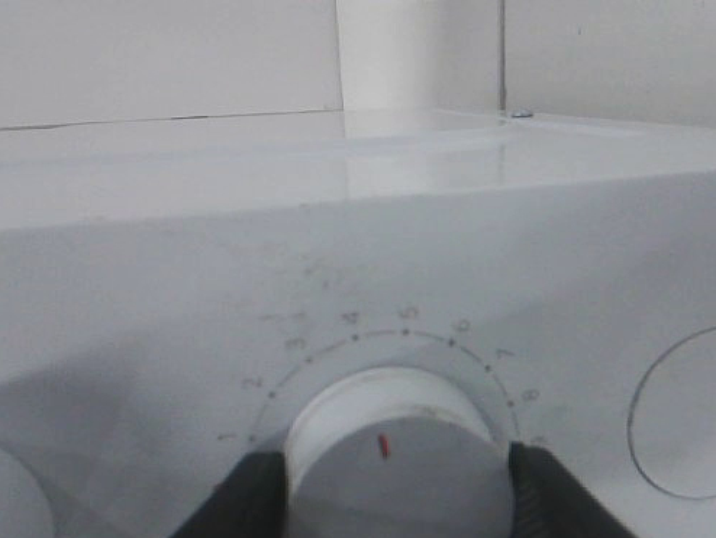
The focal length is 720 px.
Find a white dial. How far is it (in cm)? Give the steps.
Position in the image: (394, 501)
Endpoints: (287, 491), (512, 491)
Size in the image = 512 - 287 = 225 px
Actual size ≈ 3.5 cm
Distance = focal length * actual size / size in the image = 720 * 3.5 / 225 = 11.2 cm
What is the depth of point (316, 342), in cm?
11.9
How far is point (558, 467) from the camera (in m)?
0.110
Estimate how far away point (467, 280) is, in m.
0.121
